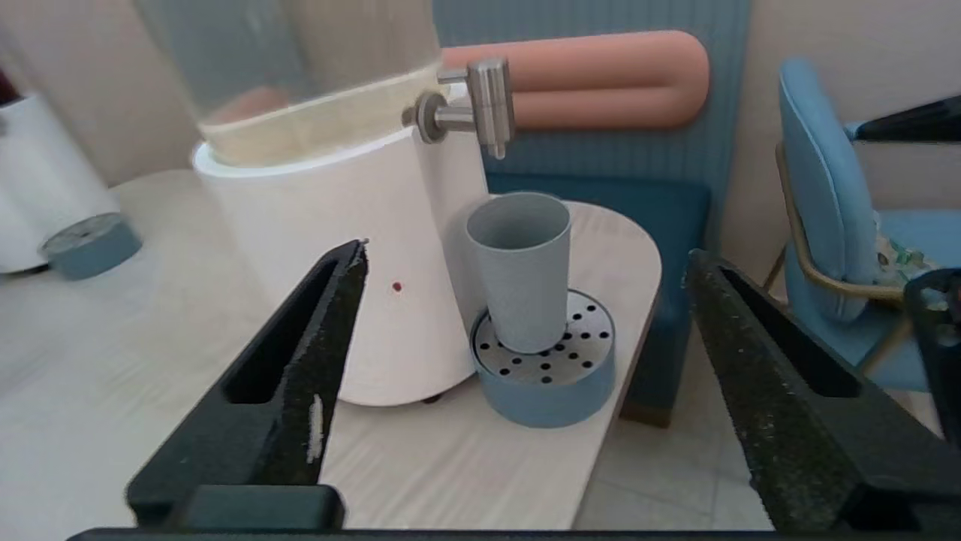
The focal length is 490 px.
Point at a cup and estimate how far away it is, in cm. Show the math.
Pixel: (519, 226)
Edges: (509, 193), (552, 345)
Apparent span = √((552 − 509)² + (345 − 193)²) = 158 px
Actual span ≈ 12.6 cm
Distance from the camera = focal length × actual span ÷ apparent span = 490 × 12.6 ÷ 158 = 39.1 cm
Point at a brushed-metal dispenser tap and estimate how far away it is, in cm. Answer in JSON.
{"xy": [485, 119], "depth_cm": 30.9}
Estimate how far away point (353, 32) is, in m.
0.29
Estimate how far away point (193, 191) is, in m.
1.01
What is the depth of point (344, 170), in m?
0.31
